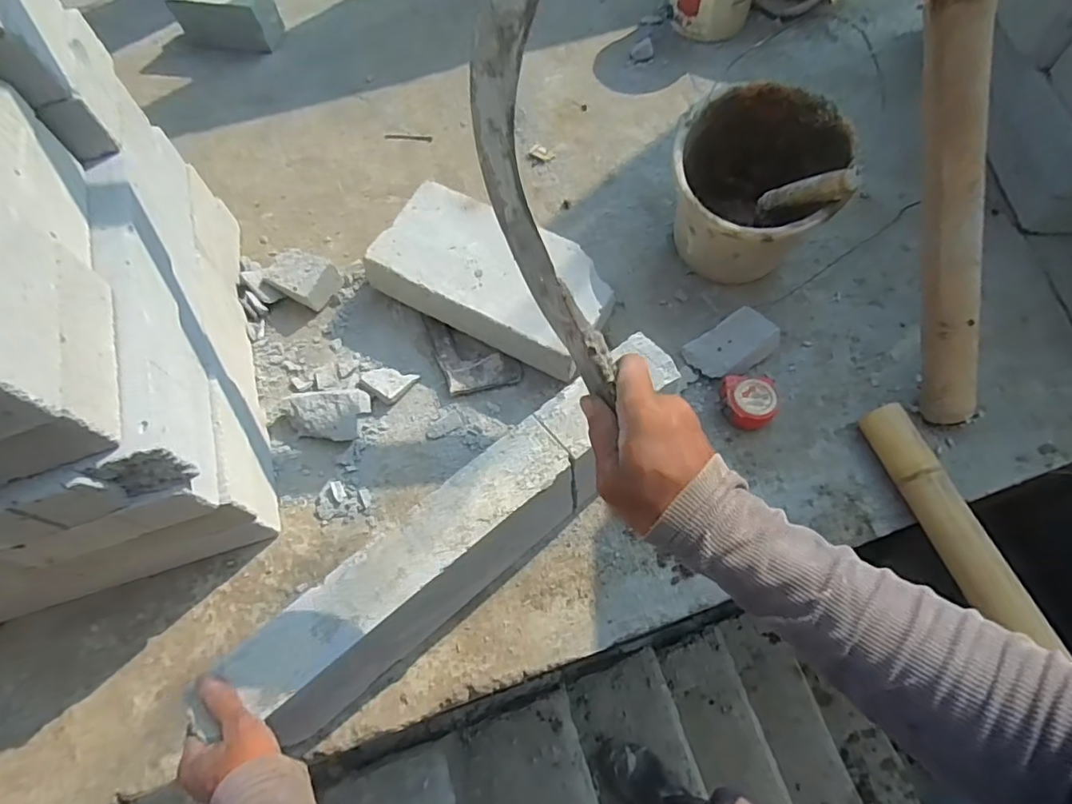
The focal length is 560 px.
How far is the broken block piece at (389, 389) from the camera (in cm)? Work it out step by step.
Opposite edges: (359, 375), (411, 387)
Physical size ≈ 8.3 cm
Size in the image = √((411 - 359)² + (387 - 375)²) = 53 px
Distance from the camera = focal length · physical size / size in the image = 560 · 8.3 / 53 = 87.7 cm
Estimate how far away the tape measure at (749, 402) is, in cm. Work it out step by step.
Opposite edges: (721, 400), (778, 400)
Physical size ≈ 8.3 cm
Size in the image = 778 - 721 = 57 px
Distance from the camera = focal length · physical size / size in the image = 560 · 8.3 / 57 = 81.5 cm
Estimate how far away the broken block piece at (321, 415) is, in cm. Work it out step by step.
Opposite edges: (288, 418), (371, 412)
Physical size ≈ 12.3 cm
Size in the image = √((371 - 288)² + (418 - 412)²) = 83 px
Distance from the camera = focal length · physical size / size in the image = 560 · 12.3 / 83 = 83.0 cm
